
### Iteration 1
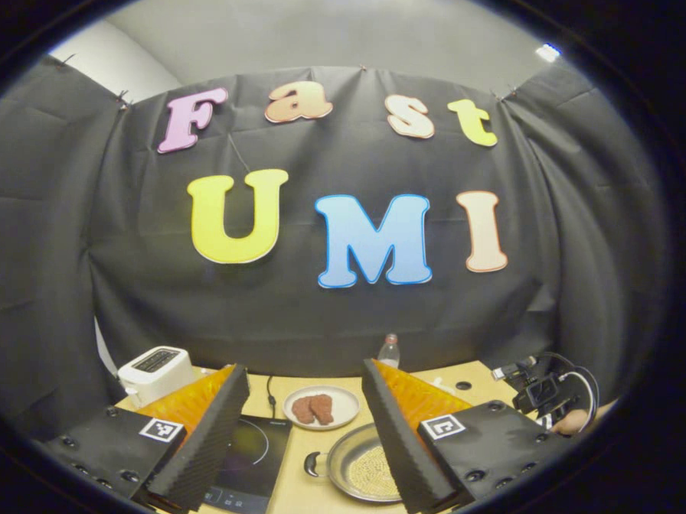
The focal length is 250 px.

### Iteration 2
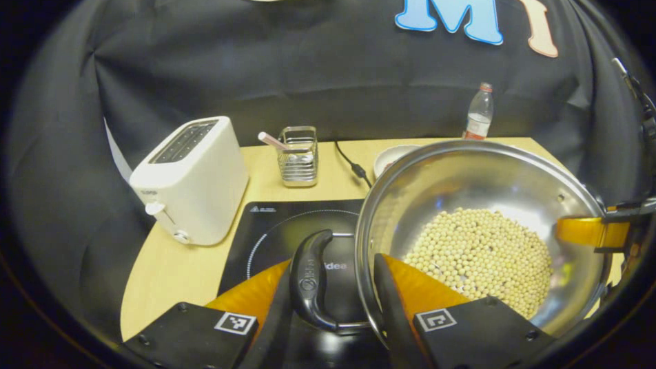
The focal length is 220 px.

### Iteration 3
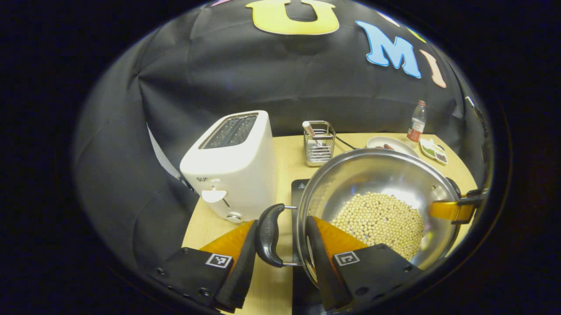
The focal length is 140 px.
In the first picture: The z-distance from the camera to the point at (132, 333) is 68 centimetres.
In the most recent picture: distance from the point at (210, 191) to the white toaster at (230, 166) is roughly 6 centimetres
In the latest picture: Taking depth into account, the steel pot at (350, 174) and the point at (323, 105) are 35 centimetres apart.
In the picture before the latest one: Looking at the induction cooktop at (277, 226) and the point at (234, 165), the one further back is the point at (234, 165).
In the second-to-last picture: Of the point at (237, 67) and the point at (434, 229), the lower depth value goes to the point at (434, 229).
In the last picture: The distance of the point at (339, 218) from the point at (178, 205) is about 71 centimetres.
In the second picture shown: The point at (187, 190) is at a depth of 28 centimetres.
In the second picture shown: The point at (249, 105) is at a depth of 54 centimetres.
